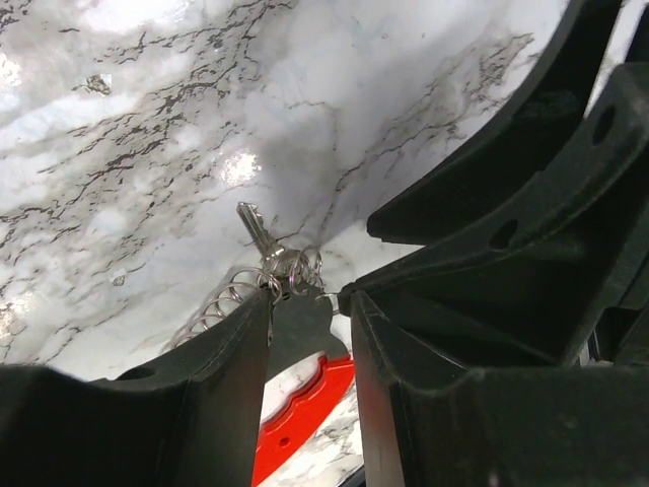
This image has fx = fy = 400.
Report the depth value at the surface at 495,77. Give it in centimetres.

about 20.6 centimetres

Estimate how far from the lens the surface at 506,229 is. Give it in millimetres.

about 104 millimetres

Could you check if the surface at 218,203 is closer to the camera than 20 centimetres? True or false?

true

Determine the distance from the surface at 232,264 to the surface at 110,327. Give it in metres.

about 0.054 metres

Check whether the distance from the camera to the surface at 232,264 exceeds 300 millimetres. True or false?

false

